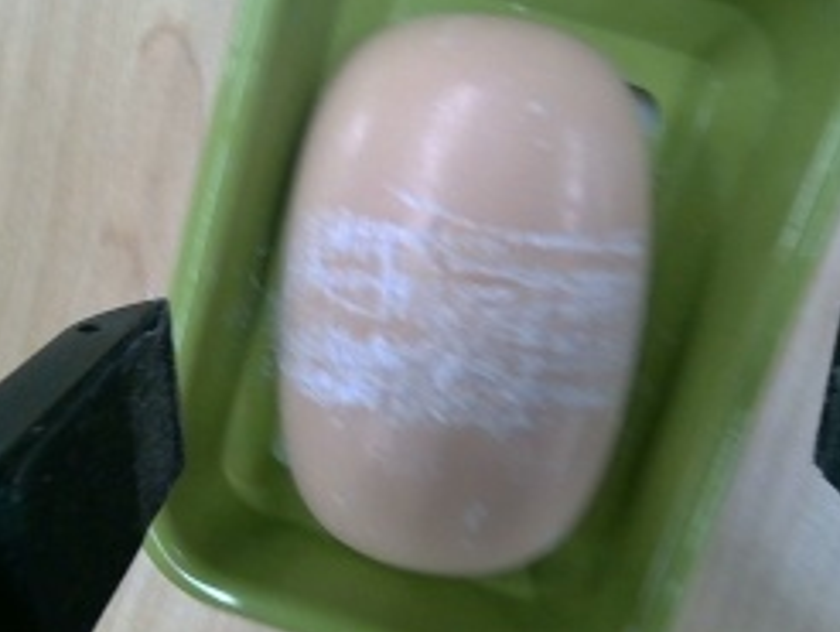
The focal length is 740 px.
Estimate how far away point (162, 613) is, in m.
0.163
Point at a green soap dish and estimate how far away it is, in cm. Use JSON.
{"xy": [732, 8], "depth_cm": 11.1}
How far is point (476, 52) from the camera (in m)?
0.107
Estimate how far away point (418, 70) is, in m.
0.108
